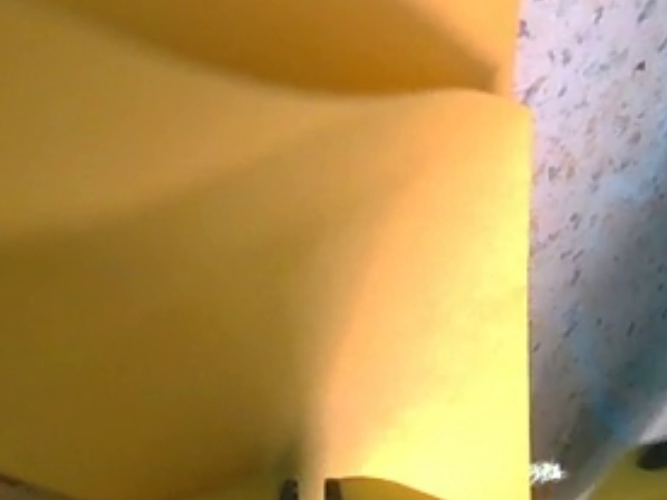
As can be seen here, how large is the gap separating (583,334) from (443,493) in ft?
0.128

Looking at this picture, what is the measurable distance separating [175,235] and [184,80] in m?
0.012

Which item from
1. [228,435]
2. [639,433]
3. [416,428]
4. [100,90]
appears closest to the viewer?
[100,90]

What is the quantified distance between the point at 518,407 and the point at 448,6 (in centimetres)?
6.4

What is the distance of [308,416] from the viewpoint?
89 mm

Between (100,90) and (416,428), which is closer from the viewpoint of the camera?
(100,90)

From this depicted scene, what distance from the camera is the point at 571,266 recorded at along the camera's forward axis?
12.9cm

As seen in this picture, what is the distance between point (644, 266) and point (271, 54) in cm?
10.3

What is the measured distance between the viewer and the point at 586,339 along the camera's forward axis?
0.147 m

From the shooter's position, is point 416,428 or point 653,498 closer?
point 416,428

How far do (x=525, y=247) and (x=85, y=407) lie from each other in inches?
2.13

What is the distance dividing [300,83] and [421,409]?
0.048 meters

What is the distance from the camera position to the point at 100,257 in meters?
0.062

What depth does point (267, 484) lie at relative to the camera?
8.7 cm

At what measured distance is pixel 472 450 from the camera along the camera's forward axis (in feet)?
0.393

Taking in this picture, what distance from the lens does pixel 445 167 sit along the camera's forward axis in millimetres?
86

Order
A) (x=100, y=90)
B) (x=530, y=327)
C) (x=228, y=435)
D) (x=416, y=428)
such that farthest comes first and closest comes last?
(x=530, y=327), (x=416, y=428), (x=228, y=435), (x=100, y=90)

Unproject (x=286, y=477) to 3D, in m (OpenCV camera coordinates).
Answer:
(-0.005, 0.021, 0.090)

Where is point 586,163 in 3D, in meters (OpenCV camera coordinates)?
(0.031, -0.011, 0.116)

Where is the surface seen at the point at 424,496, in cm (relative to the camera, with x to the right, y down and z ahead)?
(0.8, 2.1, 8.5)

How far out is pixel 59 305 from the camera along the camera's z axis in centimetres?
6.1

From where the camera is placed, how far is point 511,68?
0.296 feet

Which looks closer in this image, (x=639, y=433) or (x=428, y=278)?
(x=428, y=278)
